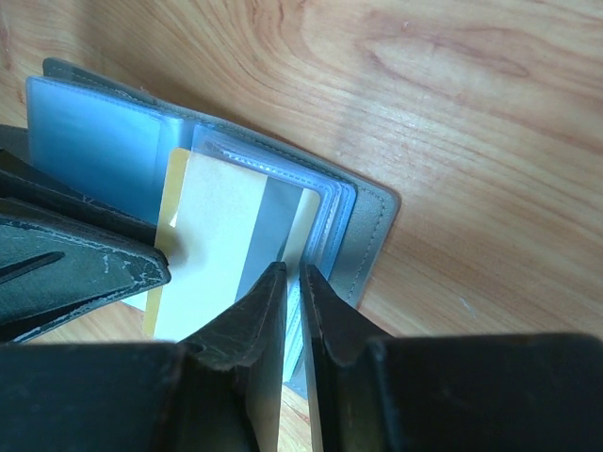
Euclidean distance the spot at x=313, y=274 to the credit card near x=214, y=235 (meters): 0.05
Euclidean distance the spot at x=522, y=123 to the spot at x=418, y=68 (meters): 0.03
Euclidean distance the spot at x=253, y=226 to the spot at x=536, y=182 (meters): 0.09
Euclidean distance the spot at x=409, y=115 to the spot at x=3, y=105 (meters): 0.28
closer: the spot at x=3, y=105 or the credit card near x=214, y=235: credit card near x=214, y=235
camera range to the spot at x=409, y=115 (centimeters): 12
